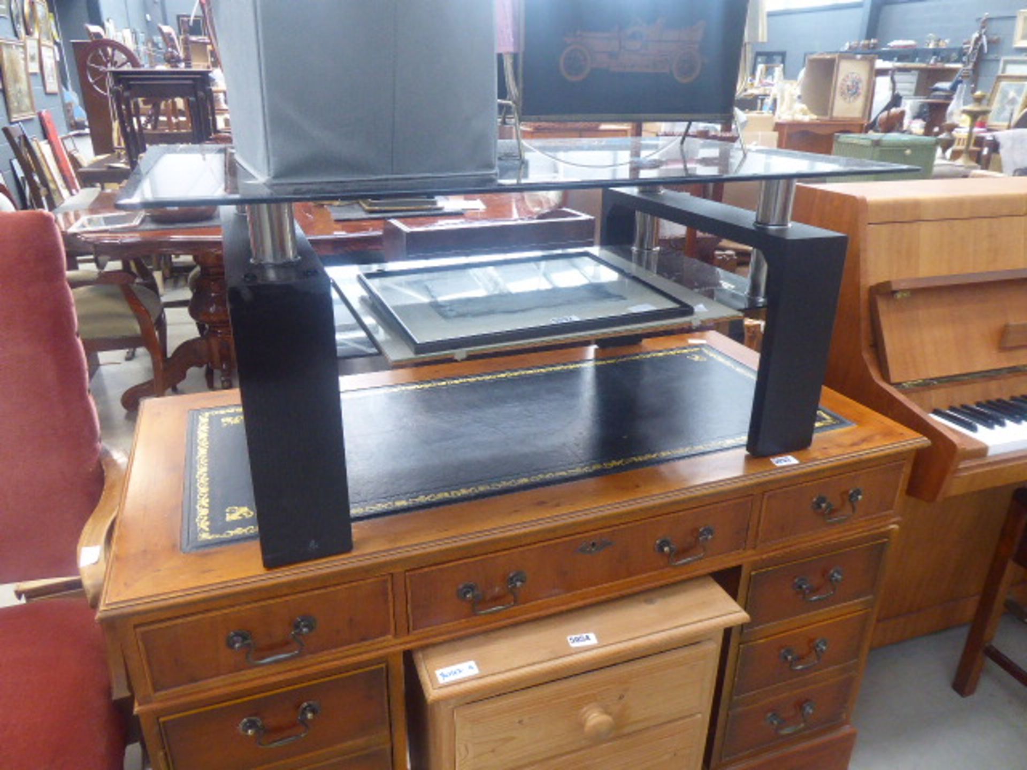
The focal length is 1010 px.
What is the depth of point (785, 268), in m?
1.45
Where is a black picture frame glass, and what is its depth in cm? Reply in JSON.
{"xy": [513, 300], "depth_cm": 150.0}
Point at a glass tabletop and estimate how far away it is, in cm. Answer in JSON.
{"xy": [518, 174], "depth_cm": 134.8}
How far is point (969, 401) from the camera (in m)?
1.83
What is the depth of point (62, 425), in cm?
158.6
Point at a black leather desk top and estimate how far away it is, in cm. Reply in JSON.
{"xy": [491, 432], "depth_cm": 158.9}
